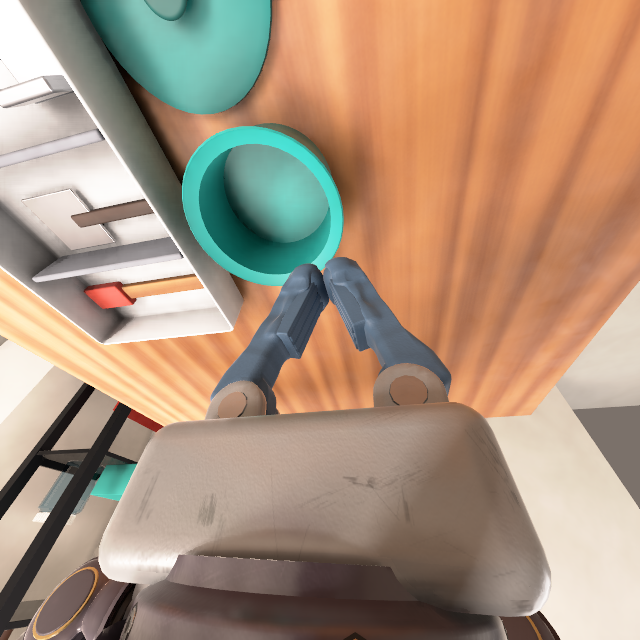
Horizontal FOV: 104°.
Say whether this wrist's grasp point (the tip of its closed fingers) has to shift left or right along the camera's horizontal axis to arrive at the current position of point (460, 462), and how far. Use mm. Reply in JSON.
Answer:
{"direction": "right", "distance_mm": 18}

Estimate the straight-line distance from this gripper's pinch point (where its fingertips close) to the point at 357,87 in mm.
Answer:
147

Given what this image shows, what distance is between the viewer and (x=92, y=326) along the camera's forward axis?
0.299 metres

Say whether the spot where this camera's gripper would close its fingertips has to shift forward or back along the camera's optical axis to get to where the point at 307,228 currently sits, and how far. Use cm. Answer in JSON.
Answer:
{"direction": "forward", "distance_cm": 11.8}

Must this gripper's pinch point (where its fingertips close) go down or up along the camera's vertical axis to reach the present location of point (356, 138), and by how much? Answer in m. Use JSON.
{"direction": "up", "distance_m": 0.117}

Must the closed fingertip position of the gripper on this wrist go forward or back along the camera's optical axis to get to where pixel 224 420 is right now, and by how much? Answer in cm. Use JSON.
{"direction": "back", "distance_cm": 6.5}

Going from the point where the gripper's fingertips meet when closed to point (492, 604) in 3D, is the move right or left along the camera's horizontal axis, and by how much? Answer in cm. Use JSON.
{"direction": "right", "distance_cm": 1.8}

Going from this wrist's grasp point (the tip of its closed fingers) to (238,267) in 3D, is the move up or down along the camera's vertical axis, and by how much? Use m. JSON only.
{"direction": "up", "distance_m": 0.024}

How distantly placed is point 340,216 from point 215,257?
0.342 feet

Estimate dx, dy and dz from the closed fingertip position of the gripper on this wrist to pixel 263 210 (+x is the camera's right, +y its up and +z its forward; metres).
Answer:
(-0.055, 0.080, 0.107)

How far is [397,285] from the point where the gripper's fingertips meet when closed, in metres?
0.188

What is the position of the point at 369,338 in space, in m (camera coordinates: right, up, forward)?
(0.017, -0.007, 0.088)

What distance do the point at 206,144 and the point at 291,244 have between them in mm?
112

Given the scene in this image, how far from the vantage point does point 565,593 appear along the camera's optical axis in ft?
3.749

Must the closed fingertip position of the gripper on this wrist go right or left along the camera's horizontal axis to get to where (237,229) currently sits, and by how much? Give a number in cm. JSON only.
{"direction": "left", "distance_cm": 7.9}

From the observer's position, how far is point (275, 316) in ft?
0.333

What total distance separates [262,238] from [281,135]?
0.380ft

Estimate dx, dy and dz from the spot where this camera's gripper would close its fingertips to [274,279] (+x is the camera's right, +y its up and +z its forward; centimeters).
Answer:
(-4.3, 1.5, 9.5)

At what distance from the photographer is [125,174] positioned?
0.210m

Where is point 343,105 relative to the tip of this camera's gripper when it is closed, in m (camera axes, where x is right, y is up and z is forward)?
(0.013, 0.131, 0.054)
